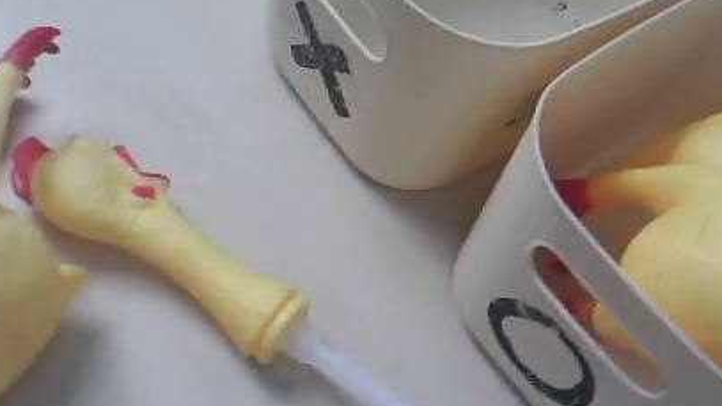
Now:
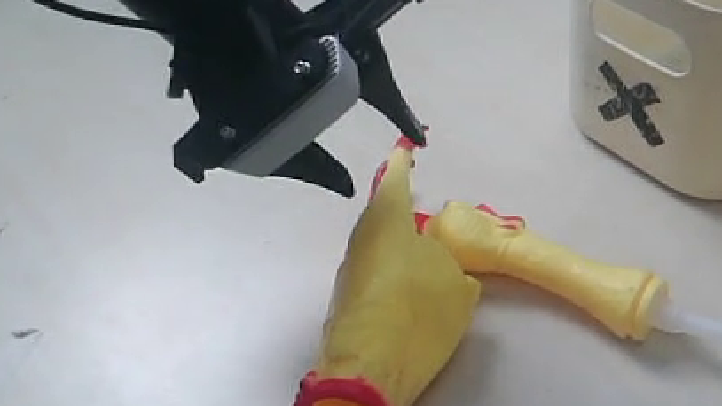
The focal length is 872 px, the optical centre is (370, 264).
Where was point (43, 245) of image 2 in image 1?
out of view
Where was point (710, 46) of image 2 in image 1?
[409, 44]
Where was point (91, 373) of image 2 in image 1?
out of view
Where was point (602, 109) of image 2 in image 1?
[294, 49]
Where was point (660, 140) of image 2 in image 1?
[346, 113]
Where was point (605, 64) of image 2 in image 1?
[302, 3]
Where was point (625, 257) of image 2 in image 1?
[280, 243]
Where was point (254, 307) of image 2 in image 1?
out of view
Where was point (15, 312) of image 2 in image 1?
out of view
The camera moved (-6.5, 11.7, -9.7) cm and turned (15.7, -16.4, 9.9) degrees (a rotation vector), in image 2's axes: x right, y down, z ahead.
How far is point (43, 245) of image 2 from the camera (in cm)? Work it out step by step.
In image 1: out of view, so can't triangulate
Depth ≈ 61.4 cm
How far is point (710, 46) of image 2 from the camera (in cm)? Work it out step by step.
In image 1: (409, 44)
Lens distortion: small
Corrected for the turn = (409, 44) rotated by (-15.7, 16.4, -9.9) degrees = (645, 258)
Disparity in y = 258 - 46 = 212 px
Pixels from centre = 258 - 264 = -6 px
Depth = (focal length * move down - pixels from centre * move ahead) / disparity = (872 * 11.7 - (-6) * (-9.7)) / 212 = (10202.4 - 58.2) / 212 = 10144.2 / 212 = 47.9 cm
